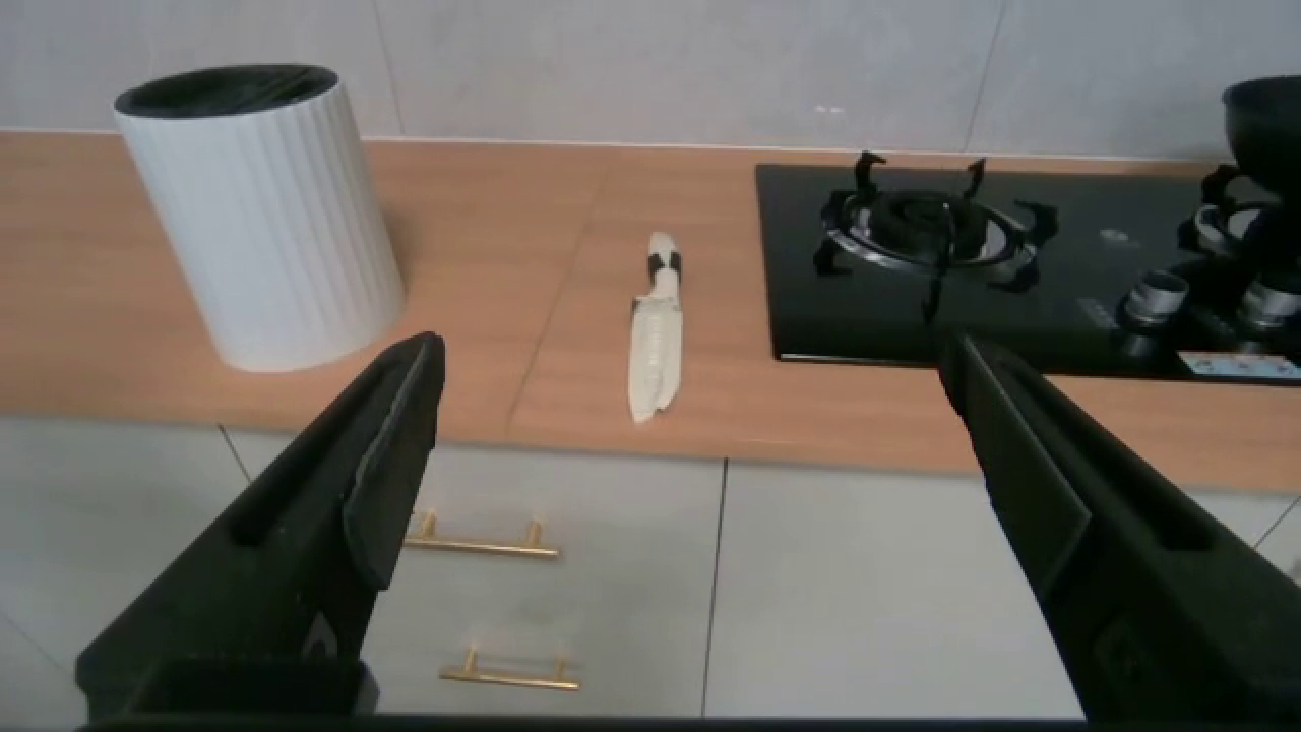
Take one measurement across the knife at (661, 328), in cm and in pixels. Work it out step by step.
True size ≈ 4.3 cm
Edges: (630, 327), (681, 329)
Size in the image = √((681 - 630)² + (329 - 327)²) = 51 px
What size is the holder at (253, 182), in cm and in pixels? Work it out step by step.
True size ≈ 22.9 cm
Edges: (220, 69), (308, 367)
Size in the image = √((308 - 220)² + (367 - 69)²) = 311 px
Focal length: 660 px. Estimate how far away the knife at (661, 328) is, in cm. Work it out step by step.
Depth = focal length · true size / size in the image = 660 · 4.3 / 51 = 55.6 cm
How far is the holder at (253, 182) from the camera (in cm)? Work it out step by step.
Depth = focal length · true size / size in the image = 660 · 22.9 / 311 = 48.6 cm
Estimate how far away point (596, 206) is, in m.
0.773
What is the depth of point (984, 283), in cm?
62.1
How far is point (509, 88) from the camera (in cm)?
92.0
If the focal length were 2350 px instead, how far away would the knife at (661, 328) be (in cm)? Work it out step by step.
Depth = focal length · true size / size in the image = 2350 · 4.3 / 51 = 198.1 cm
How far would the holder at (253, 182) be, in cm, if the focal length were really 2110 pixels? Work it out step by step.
Depth = focal length · true size / size in the image = 2110 · 22.9 / 311 = 155.4 cm
